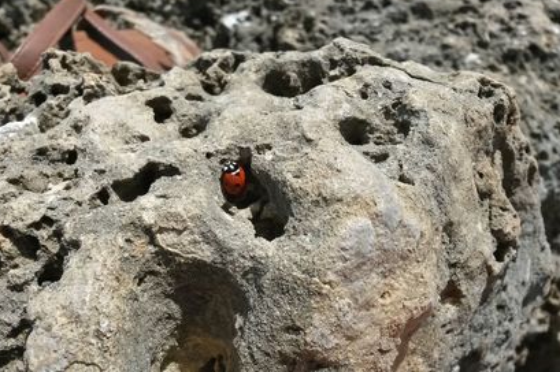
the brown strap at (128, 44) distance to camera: 38.7 centimeters.
